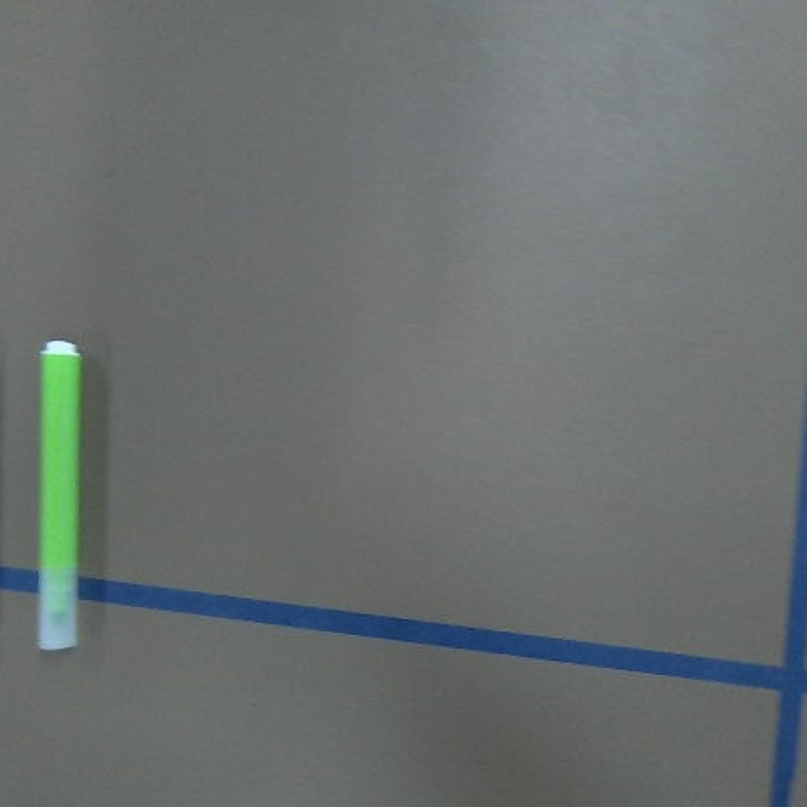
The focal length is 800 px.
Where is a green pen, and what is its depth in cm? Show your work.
Location: (60, 360)
Endpoints: (58, 647), (61, 341)
Apparent size = √((61 − 58)² + (647 − 341)²) = 306 px
Actual size ≈ 12.0 cm
Distance = focal length × actual size ÷ apparent size = 800 × 12.0 ÷ 306 = 31.4 cm
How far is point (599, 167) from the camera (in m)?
0.304
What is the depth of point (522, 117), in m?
0.306
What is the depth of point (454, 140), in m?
0.307
